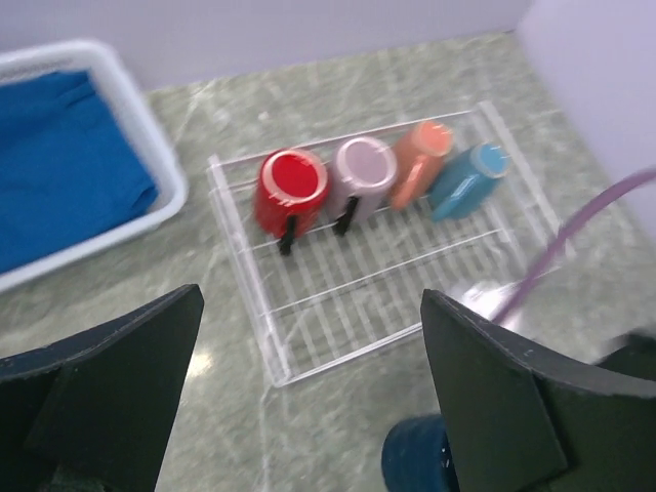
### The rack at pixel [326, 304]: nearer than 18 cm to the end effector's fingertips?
No

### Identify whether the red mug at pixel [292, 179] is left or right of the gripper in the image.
Left

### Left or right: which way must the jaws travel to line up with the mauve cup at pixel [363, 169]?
Right

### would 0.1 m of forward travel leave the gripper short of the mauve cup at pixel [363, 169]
Yes

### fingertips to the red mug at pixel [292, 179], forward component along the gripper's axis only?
27.4 cm

